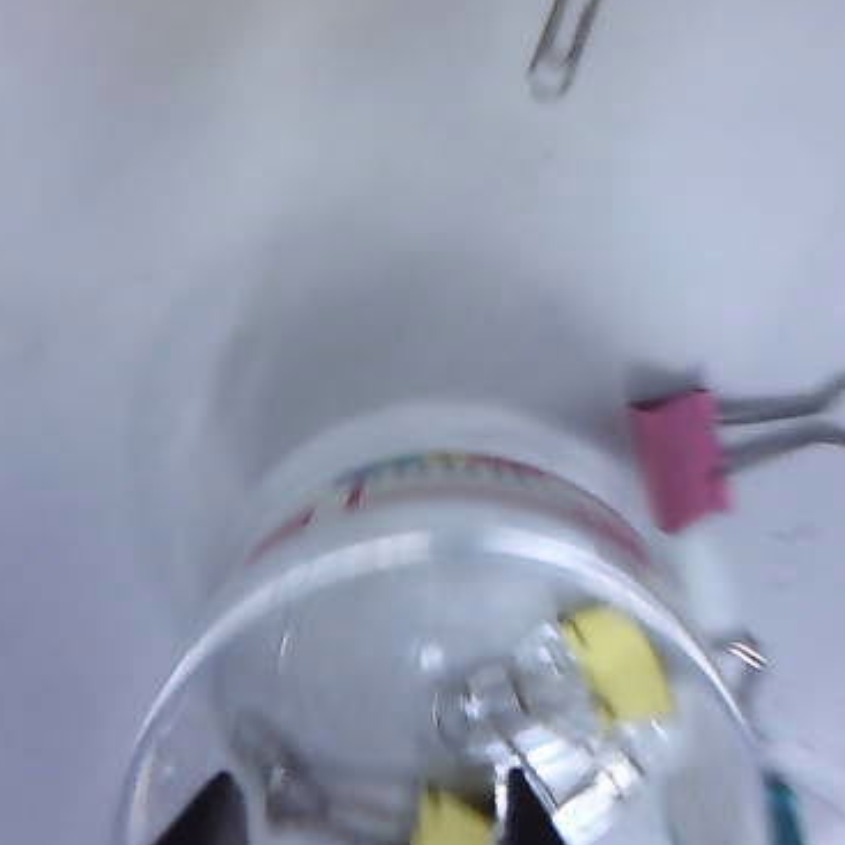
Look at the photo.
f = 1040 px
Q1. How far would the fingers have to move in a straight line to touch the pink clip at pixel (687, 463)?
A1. 12.3 cm.

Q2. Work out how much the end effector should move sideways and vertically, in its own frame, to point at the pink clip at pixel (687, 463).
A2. 4.8 cm to the right, then 4.1 cm down.

